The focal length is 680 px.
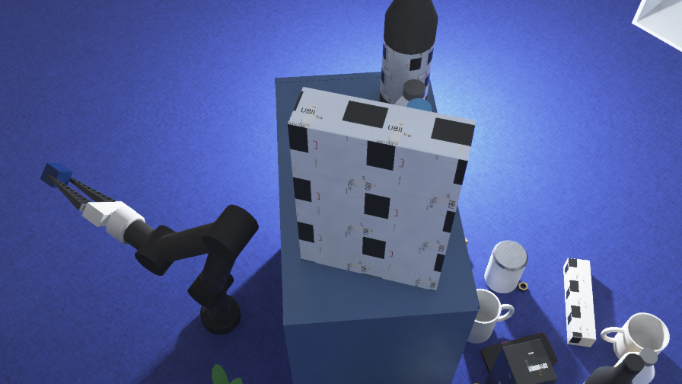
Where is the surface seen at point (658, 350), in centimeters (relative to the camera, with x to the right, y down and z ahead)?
(62.1, 30.9, 132.3)

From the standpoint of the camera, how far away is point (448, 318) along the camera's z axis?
914mm

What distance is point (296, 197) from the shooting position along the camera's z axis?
0.825 m

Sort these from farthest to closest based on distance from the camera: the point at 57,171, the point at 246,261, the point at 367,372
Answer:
the point at 246,261 > the point at 57,171 > the point at 367,372

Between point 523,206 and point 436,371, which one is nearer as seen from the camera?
point 436,371

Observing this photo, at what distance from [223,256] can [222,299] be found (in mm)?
294

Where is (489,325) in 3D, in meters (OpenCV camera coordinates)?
(0.296, 0.267, 1.354)

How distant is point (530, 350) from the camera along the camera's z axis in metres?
1.205

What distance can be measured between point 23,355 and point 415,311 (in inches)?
36.61

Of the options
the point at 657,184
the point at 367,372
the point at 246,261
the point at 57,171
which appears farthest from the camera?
the point at 657,184

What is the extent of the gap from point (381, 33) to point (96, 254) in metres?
1.006

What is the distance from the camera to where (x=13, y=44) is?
1.954 meters

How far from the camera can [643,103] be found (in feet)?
5.961

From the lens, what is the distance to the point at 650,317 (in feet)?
4.497

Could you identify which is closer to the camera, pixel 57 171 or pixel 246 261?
pixel 57 171

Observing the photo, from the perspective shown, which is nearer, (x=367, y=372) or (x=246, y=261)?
(x=367, y=372)

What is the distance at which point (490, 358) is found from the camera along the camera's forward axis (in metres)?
1.394

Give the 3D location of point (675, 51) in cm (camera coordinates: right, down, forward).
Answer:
(95.5, -40.1, 193.3)

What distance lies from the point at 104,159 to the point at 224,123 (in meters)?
0.313

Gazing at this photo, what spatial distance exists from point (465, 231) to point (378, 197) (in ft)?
2.772

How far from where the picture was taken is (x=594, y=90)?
184.5cm

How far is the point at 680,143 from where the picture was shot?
173.5 centimetres

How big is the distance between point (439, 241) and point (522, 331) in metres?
0.712
